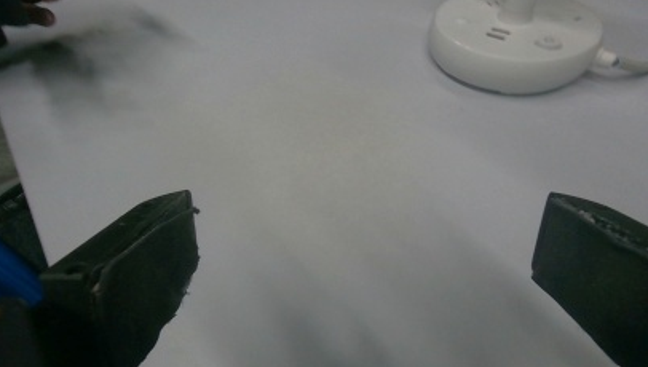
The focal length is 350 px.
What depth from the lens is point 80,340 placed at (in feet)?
0.185

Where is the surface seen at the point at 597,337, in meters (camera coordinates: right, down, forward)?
(0.057, 0.032, 0.071)

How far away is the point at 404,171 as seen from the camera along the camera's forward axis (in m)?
0.209

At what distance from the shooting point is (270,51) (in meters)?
0.310

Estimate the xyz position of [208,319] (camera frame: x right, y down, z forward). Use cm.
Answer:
(-5.4, 6.4, 16.3)

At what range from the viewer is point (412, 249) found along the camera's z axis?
0.176 metres

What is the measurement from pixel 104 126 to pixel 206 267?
159 millimetres

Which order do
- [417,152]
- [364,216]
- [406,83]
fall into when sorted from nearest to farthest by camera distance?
[364,216] < [417,152] < [406,83]

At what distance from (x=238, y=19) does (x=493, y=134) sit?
0.275 meters

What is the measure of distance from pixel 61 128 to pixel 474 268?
30.2 cm

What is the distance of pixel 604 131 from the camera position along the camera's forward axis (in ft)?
0.708

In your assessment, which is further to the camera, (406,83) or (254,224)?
(406,83)

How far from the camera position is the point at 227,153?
232mm

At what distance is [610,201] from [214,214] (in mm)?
218

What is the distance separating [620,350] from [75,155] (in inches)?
11.70

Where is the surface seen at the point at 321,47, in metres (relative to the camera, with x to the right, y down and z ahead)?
(-0.002, -0.121, 0.308)

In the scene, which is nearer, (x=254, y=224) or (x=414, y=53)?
(x=254, y=224)

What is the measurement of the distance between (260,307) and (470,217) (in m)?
0.117

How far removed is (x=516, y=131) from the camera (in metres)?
0.222

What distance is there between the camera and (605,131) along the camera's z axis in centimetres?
21.6

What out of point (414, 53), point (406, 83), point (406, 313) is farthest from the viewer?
point (414, 53)

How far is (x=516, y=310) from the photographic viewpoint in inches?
6.00

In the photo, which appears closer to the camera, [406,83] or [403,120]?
[403,120]
